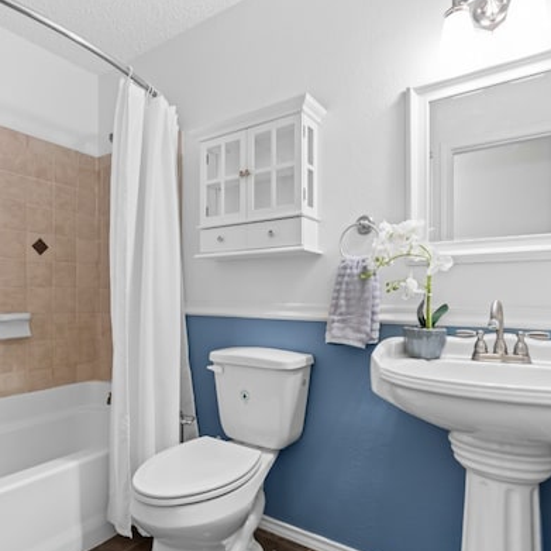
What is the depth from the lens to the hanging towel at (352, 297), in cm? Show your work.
Edge pixels: (353, 258), (353, 347)
Real size parallel to the image plane: about 32.8 cm
Apparent size = 347 - 258 = 89 px
Focal length: about 410 px
Distance = focal length * real size / apparent size = 410 * 32.8 / 89 = 151.1 cm
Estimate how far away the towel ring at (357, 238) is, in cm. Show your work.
Edge pixels: (361, 215), (361, 257)
Real size parallel to the image plane: about 16.3 cm
Apparent size = 257 - 215 = 42 px
Distance = focal length * real size / apparent size = 410 * 16.3 / 42 = 159.1 cm
